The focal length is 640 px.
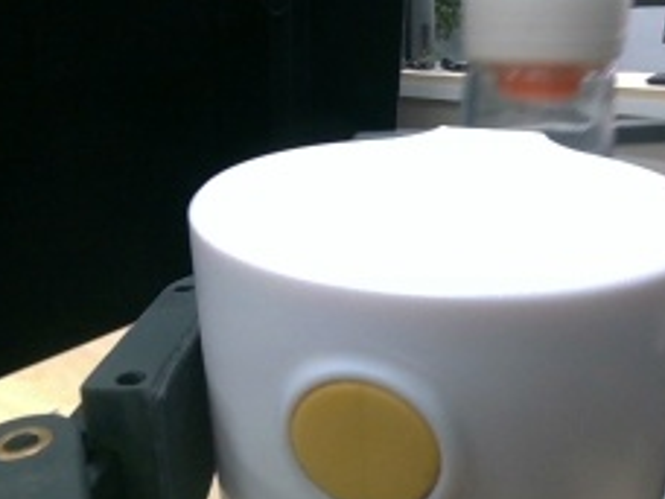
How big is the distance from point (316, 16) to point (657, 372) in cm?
168.4

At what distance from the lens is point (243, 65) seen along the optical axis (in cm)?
169.9

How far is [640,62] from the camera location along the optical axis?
6.880ft

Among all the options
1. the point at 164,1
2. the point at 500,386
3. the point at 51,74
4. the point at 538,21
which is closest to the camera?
the point at 500,386

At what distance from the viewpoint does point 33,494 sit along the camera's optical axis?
2.42 inches

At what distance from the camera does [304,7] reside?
1645 millimetres

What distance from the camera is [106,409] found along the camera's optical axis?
73 mm

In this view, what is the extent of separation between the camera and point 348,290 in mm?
56

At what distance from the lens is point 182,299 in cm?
9.6

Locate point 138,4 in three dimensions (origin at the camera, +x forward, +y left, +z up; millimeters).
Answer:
(1474, 434, 551)

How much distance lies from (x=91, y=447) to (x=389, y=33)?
1.56 metres

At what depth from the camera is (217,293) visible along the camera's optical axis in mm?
68

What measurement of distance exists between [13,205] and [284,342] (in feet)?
4.68

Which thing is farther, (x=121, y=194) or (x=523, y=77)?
(x=121, y=194)

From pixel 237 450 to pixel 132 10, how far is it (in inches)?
61.56

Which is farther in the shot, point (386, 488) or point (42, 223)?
point (42, 223)

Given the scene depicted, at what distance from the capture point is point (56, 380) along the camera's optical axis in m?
0.48

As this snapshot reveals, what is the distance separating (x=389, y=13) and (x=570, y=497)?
1.57 metres

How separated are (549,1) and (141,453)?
0.893 ft

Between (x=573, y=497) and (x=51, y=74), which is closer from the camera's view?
(x=573, y=497)

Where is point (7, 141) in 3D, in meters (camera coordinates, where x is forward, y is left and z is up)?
(1.305, 0.644, 0.214)

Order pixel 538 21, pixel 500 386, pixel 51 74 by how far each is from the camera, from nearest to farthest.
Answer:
1. pixel 500 386
2. pixel 538 21
3. pixel 51 74

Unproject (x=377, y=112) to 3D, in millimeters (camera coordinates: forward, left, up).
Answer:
(1612, -117, 345)
